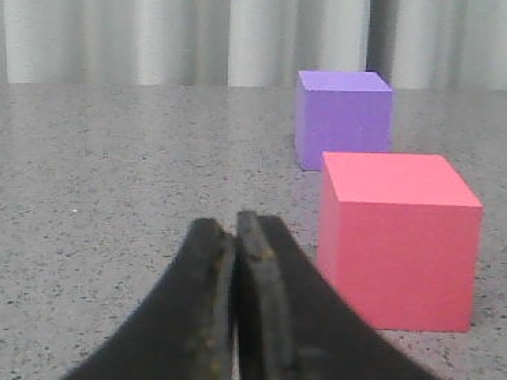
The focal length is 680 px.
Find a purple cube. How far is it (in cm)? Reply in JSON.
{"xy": [344, 107], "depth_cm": 46.8}
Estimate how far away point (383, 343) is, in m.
0.08
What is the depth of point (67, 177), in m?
0.46
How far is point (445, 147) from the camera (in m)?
0.53
